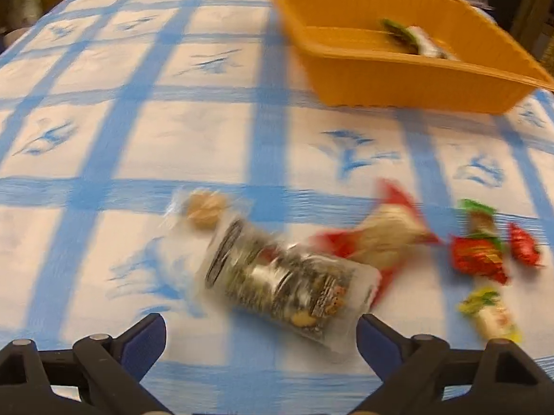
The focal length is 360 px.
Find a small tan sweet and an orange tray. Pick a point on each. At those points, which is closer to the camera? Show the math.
Small tan sweet: at (205, 207), depth ~ 21.0 cm
Orange tray: at (332, 15), depth ~ 35.2 cm
Compare the depths: 21.0 < 35.2
Closer to the camera: small tan sweet
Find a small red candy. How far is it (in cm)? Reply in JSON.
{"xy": [473, 256], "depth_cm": 18.1}
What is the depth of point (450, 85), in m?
0.249
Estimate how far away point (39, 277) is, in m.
0.184
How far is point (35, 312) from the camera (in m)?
0.172
